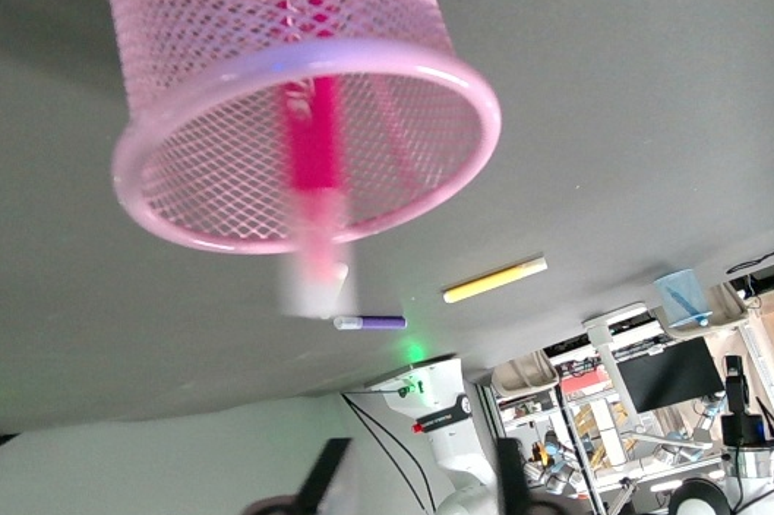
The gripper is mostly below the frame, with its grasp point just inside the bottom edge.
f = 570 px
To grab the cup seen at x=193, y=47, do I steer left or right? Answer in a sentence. In the photo, the cup seen at x=193, y=47 is found to the left of the gripper.
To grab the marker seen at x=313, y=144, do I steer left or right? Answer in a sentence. In the photo, the marker seen at x=313, y=144 is found to the left of the gripper.
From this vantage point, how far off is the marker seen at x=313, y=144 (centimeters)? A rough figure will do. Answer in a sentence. Seen from the camera, the marker seen at x=313, y=144 lies at a depth of 13 cm.
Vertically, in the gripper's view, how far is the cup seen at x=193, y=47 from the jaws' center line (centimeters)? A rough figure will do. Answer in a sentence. Looking through the wrist camera, the vertical separation between the gripper's forward line and the cup seen at x=193, y=47 is 11 cm up.
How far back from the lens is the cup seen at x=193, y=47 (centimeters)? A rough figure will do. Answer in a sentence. The camera is separated from the cup seen at x=193, y=47 by 10 cm.
